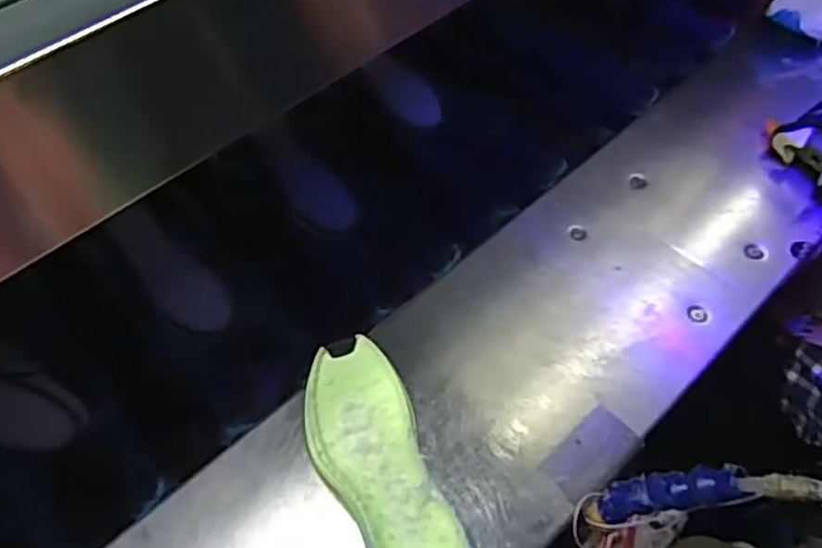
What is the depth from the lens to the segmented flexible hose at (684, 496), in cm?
48.0
